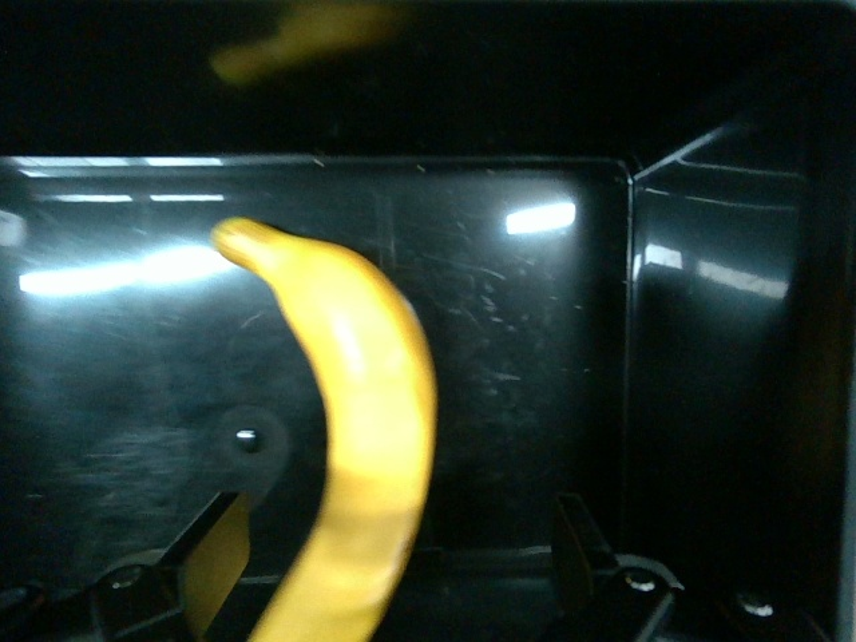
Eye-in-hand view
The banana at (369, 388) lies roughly 0.04 m from the fingertips.
